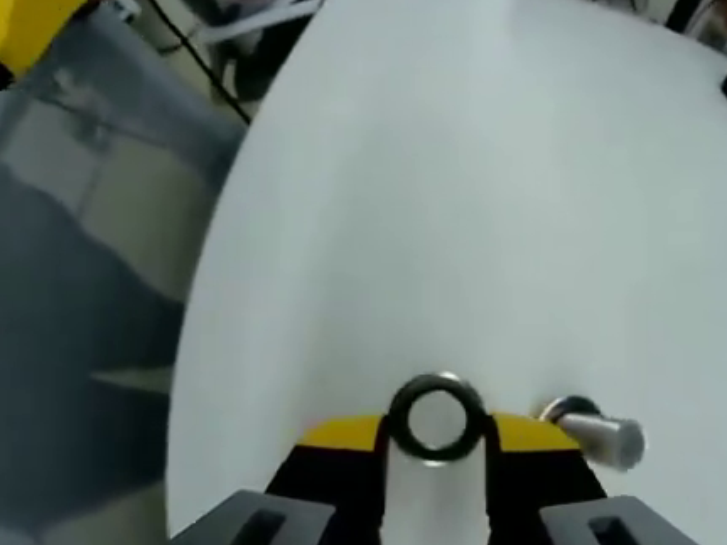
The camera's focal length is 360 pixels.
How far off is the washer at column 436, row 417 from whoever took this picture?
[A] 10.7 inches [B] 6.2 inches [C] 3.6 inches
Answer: B
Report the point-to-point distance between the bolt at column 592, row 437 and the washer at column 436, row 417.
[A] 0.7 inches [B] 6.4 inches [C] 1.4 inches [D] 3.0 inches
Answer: D
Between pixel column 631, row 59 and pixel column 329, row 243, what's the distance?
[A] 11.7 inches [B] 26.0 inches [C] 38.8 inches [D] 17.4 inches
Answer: A
